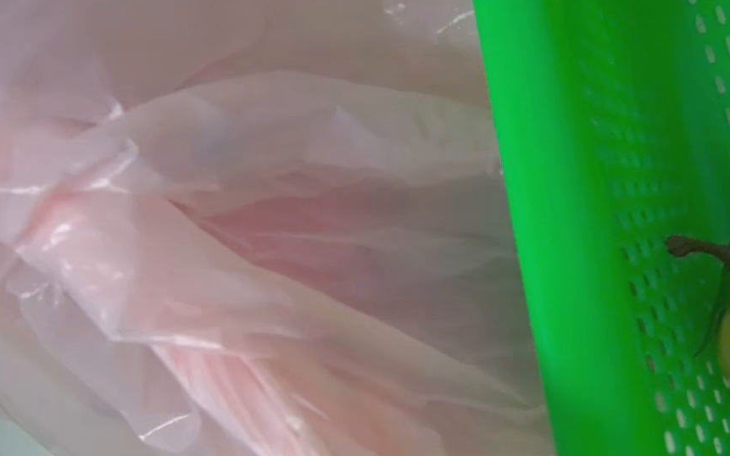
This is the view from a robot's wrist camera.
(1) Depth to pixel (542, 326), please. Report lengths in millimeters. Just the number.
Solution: 93
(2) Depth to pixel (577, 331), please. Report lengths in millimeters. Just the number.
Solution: 92
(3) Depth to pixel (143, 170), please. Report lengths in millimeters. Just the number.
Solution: 110
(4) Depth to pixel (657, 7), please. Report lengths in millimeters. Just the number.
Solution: 196
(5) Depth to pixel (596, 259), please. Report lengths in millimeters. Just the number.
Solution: 96
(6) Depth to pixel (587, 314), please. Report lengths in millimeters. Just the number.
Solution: 93
